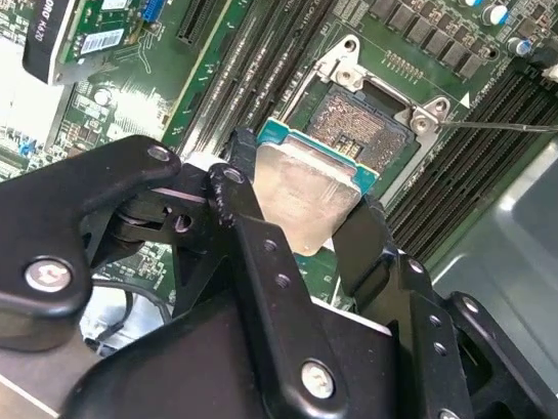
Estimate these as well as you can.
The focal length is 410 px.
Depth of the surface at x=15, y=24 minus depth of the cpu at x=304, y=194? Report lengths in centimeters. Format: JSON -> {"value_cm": 4.1}
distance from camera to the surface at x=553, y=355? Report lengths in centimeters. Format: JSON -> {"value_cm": 16.4}
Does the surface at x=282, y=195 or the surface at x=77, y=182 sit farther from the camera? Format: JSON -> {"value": "surface at x=282, y=195"}
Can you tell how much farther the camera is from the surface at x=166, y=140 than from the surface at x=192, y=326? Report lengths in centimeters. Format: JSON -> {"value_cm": 12.0}
